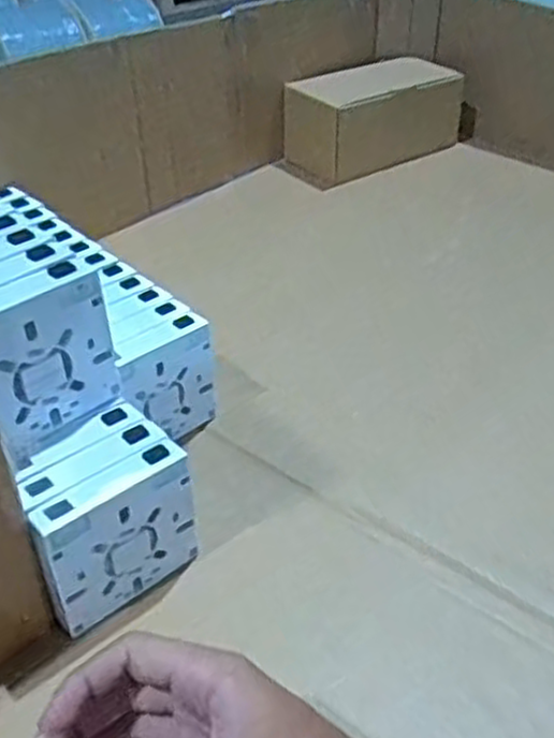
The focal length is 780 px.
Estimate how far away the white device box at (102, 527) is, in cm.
44.2
